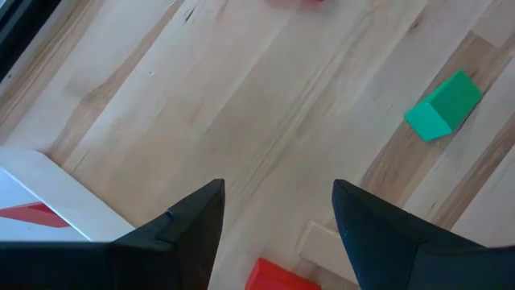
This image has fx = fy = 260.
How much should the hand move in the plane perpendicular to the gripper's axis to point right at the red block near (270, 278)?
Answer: Left: 0.1 cm, down: 11.4 cm.
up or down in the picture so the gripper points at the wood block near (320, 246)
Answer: Down.
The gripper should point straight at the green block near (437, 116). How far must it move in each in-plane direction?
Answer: Right: 13.1 cm, up: 0.8 cm.
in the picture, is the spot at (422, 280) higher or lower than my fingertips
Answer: Lower.
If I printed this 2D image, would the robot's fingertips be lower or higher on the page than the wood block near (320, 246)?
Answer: Higher.
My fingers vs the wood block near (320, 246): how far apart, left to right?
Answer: Right: 4.3 cm.
